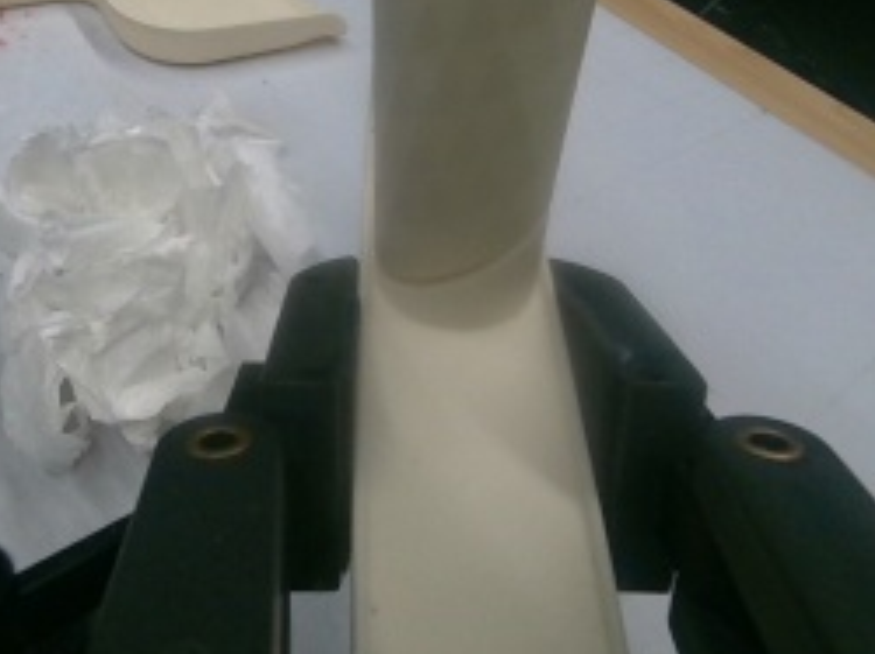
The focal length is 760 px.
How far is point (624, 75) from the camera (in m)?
0.392
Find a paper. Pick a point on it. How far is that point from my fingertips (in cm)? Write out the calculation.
Where the fingertips would meet: pixel (447, 344), depth: about 11.2 cm
Paper: pixel (138, 222), depth: about 20.5 cm
Ahead = object depth - fingertip depth = 20.5 - 11.2 = 9.3 cm
Right of the fingertips: about -7.6 cm
Down from the fingertips: about -2.8 cm
Straight-line distance = sqrt(ahead^2 + right^2 + down^2) = sqrt(9.3^2 + (-7.6)^2 + (-2.8)^2) = 12.3 cm
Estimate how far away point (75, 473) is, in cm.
20.0
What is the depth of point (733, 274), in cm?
29.9
